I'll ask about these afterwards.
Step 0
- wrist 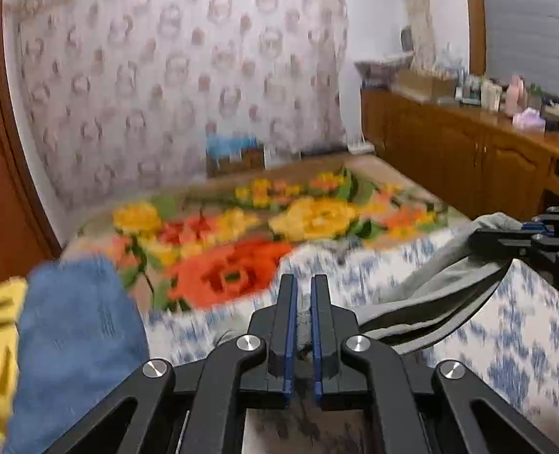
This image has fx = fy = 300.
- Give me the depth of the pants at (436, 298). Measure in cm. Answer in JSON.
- {"estimate_cm": 12.9}
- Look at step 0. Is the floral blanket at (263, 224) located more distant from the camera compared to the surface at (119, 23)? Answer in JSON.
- {"estimate": false}
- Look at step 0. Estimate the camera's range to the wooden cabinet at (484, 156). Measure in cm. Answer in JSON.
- {"estimate_cm": 121.9}
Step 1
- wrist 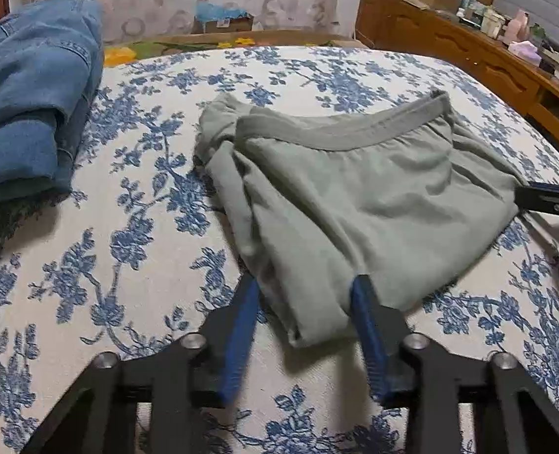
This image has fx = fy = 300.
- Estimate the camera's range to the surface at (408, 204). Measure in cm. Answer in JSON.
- {"estimate_cm": 15.7}
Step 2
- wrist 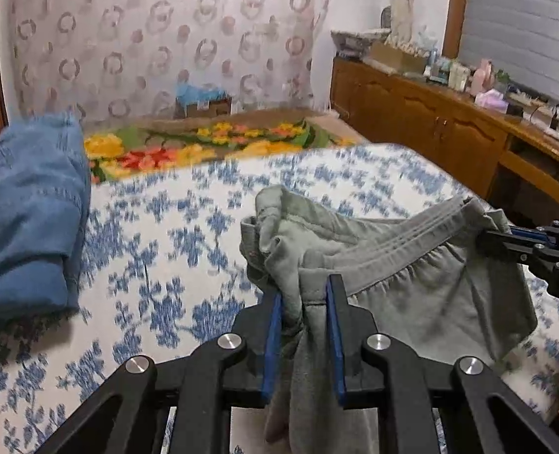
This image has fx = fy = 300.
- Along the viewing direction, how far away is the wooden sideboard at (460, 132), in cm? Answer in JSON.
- {"estimate_cm": 124.9}
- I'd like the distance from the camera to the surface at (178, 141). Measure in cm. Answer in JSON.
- {"estimate_cm": 112.2}
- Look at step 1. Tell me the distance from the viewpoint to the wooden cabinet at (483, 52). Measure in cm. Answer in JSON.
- {"estimate_cm": 102.2}
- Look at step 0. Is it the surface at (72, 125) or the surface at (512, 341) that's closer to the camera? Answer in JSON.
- {"estimate": "surface at (512, 341)"}
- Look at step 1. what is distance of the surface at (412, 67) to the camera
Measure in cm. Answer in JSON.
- {"estimate_cm": 34.7}
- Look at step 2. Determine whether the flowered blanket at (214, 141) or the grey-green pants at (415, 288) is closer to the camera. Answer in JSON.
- {"estimate": "grey-green pants"}
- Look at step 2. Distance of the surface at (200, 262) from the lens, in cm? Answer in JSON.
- {"estimate_cm": 27.5}
